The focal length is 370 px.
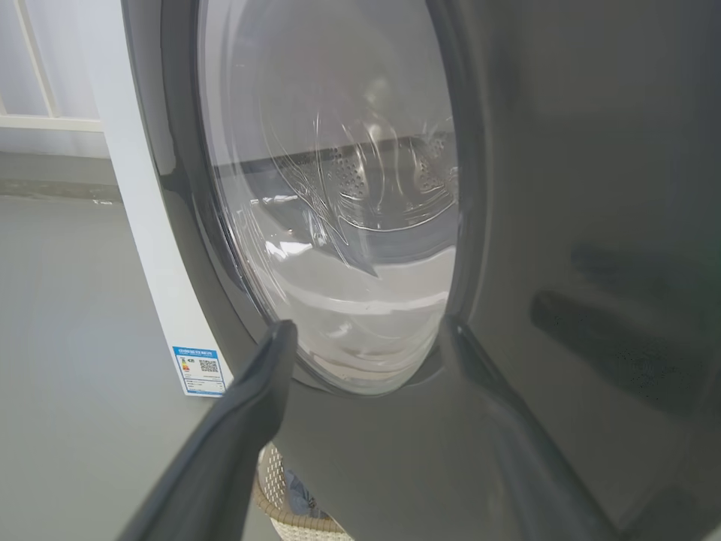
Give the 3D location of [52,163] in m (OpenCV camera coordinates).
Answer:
(-1.085, -0.378, 1.319)

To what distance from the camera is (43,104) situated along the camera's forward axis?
3.938ft

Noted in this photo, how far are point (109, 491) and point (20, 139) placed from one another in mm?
1402

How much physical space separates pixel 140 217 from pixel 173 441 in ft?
1.128

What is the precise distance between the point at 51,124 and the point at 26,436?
1132 mm

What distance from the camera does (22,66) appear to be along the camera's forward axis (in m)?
1.130

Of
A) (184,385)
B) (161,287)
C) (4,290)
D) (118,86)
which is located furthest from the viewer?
(4,290)

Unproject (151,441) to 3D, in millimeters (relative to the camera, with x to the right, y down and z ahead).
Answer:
(-313, 257, 571)

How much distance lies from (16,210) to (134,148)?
3.701ft

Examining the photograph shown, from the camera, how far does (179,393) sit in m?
0.647

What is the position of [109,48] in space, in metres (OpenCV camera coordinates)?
(-0.243, -0.215, 0.355)

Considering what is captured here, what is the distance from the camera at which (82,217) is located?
3.774 feet

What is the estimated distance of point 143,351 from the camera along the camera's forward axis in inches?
28.29

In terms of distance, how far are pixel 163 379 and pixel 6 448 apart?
0.729 feet

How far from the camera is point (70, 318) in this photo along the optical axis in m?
0.780

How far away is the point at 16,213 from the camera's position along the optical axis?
114.8 cm

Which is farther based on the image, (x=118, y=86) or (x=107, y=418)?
(x=107, y=418)

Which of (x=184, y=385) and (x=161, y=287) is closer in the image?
(x=161, y=287)

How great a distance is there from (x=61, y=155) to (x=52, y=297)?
2.680ft

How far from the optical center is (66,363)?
0.684 meters

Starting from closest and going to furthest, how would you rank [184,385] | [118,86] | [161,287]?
[118,86], [161,287], [184,385]

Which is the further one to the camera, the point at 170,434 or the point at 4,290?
the point at 4,290

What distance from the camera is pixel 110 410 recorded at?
0.611 meters
